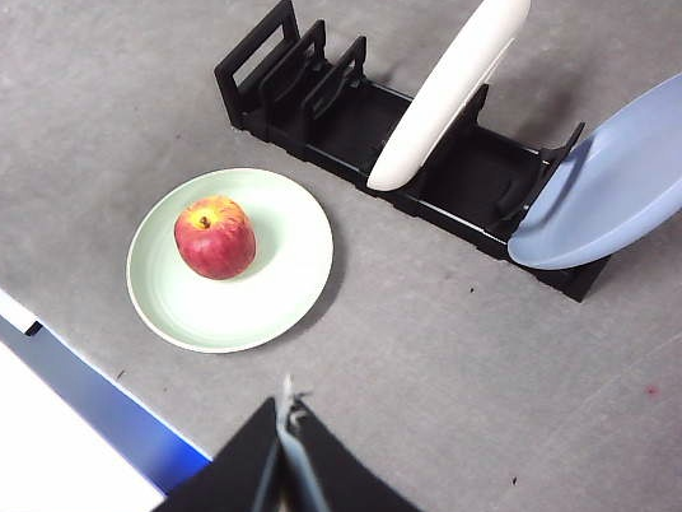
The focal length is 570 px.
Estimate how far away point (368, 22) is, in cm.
68.6
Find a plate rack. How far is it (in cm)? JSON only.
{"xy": [378, 126], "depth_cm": 60.5}
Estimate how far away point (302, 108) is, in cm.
55.1
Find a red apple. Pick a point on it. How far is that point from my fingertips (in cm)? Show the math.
Where the fingertips would meet: pixel (284, 412), depth ≈ 13.4 cm
Red apple: pixel (214, 234), depth ≈ 49.8 cm
Ahead = object depth − fingertip depth = 49.8 − 13.4 = 36.4 cm
Right of the fingertips ≈ -6.1 cm
Down from the fingertips ≈ -8.4 cm
Total distance = √(ahead² + right² + down²) = √(36.4² + (-6.1)² + (-8.4)²) = 37.9 cm
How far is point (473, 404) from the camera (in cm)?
47.5
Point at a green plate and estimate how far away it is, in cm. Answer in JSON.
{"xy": [275, 271], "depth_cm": 55.0}
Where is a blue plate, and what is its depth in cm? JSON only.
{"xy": [611, 190], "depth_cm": 47.3}
